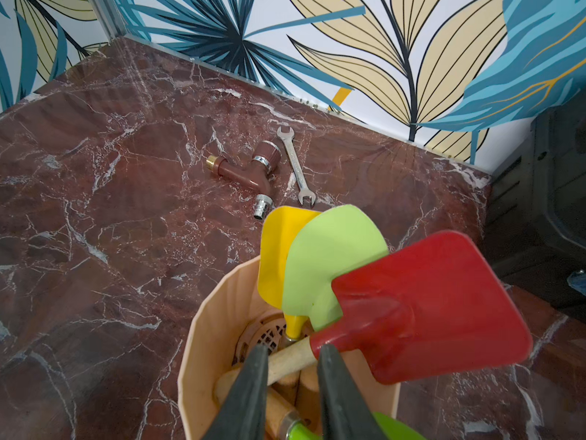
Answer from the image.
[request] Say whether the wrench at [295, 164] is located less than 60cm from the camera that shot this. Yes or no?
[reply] yes
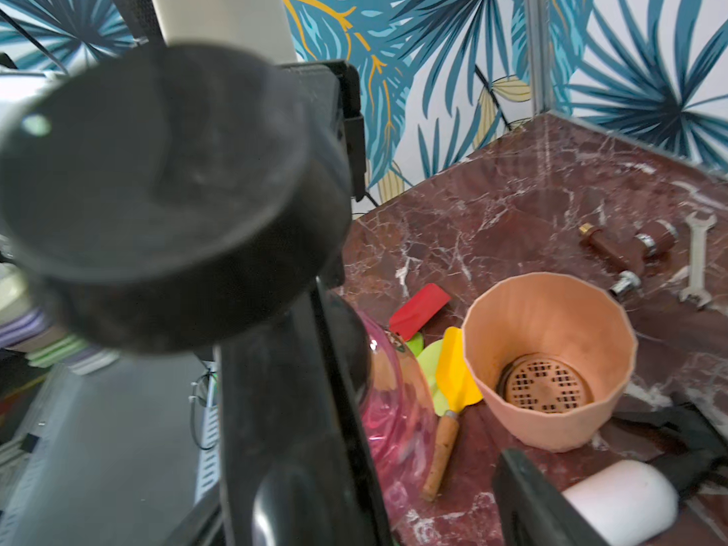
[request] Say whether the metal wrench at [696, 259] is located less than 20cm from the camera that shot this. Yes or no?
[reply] no
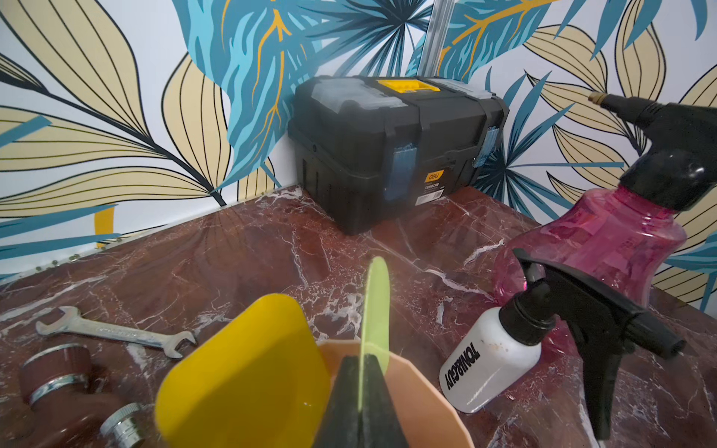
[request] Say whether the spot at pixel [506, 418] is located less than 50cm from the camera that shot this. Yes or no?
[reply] yes
